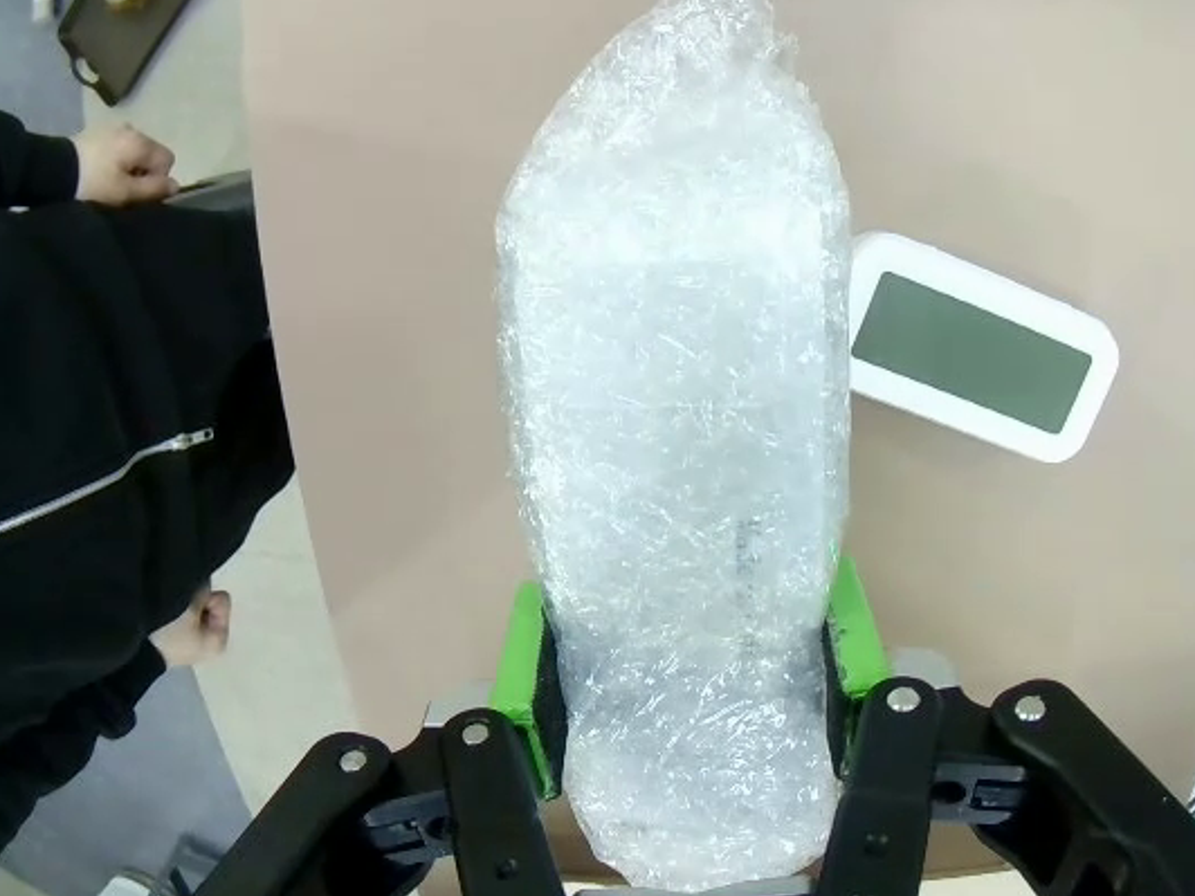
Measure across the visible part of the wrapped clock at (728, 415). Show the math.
Real span ≈ 5.2 cm
Opposite edges: (510, 421), (849, 413)
Span in pixels = √((849 − 510)² + (421 − 413)²) = 339 px
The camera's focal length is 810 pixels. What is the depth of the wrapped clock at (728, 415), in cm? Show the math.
Distance = focal length × real span / span in pixels = 810 × 5.2 / 339 = 12.4 cm
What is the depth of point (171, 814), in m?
1.71
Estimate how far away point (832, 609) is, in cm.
13.3
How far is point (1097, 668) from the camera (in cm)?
38.6
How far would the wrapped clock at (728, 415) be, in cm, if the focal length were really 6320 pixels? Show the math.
Distance = focal length × real span / span in pixels = 6320 × 5.2 / 339 = 96.9 cm
